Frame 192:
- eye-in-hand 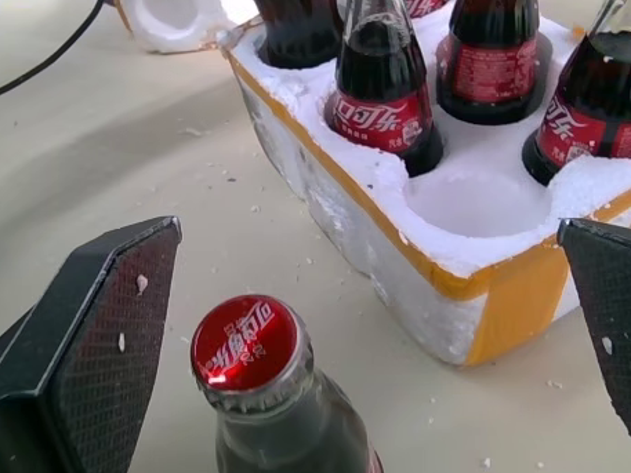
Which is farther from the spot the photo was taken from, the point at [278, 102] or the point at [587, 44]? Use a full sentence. As for the point at [278, 102] and the point at [587, 44], the farther away is the point at [278, 102].
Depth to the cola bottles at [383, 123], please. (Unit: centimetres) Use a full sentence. The cola bottles at [383, 123] lie at roughly 27.4 cm from the camera.
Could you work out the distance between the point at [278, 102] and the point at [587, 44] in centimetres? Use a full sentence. The direct distance between the point at [278, 102] and the point at [587, 44] works out to 15.4 cm.
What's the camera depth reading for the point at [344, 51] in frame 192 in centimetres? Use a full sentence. From where the picture was taken, the point at [344, 51] in frame 192 is about 26.5 cm away.
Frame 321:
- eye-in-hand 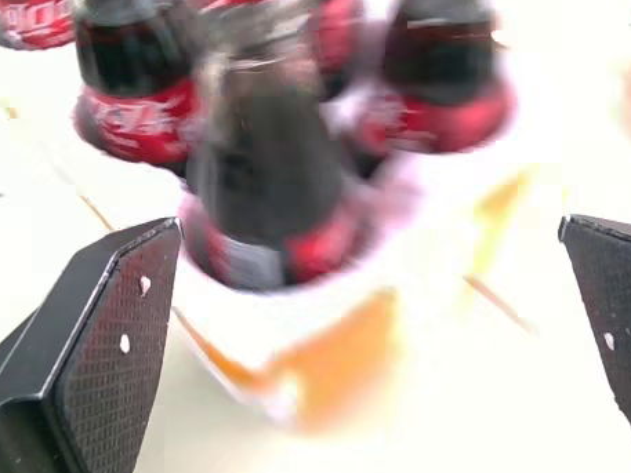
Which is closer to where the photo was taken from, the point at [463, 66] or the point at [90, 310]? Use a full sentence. When the point at [463, 66] and the point at [90, 310] are compared by distance to the camera, the closer is the point at [90, 310].
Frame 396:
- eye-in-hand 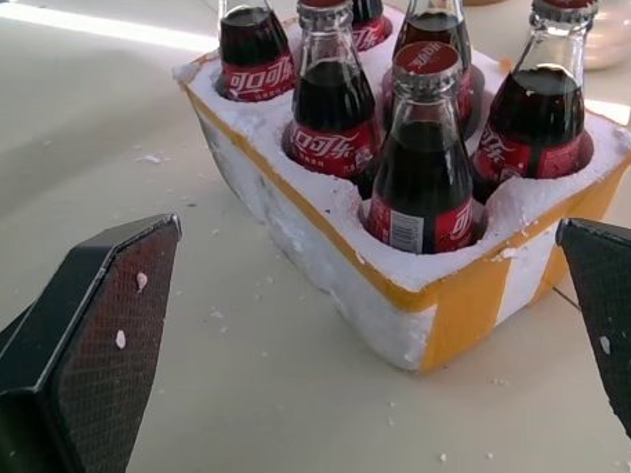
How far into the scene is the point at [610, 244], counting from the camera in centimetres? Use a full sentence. As far as I can tell, the point at [610, 244] is 8.8 cm from the camera.
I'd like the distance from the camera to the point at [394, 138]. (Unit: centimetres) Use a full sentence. The distance between the lens and the point at [394, 138] is 23.5 cm.
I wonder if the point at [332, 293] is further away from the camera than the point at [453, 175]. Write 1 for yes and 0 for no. 1
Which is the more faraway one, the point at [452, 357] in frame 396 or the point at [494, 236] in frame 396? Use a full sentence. Between the point at [494, 236] in frame 396 and the point at [452, 357] in frame 396, the one that lies farther from the camera is the point at [452, 357] in frame 396.
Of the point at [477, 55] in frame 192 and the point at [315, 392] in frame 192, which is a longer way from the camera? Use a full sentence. Of the point at [477, 55] in frame 192 and the point at [315, 392] in frame 192, the more distant from the viewpoint is the point at [477, 55] in frame 192.
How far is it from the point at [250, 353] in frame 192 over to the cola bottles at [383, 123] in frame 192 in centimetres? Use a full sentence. The vector from the point at [250, 353] in frame 192 to the cola bottles at [383, 123] in frame 192 has a length of 17.5 cm.
